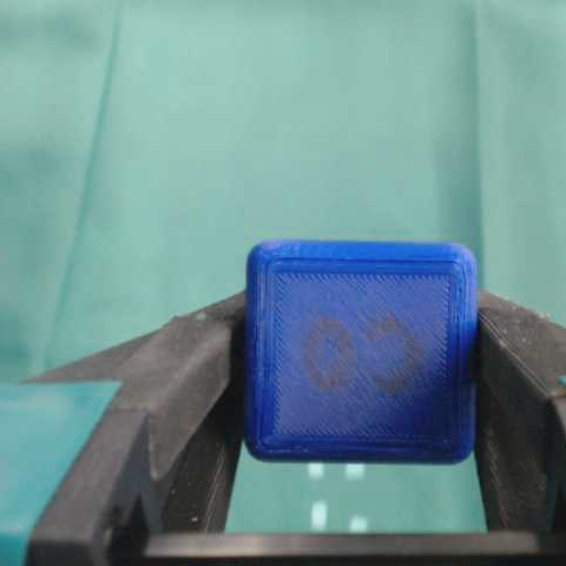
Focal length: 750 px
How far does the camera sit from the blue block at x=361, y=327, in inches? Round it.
5 inches

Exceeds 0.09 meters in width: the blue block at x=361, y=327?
no

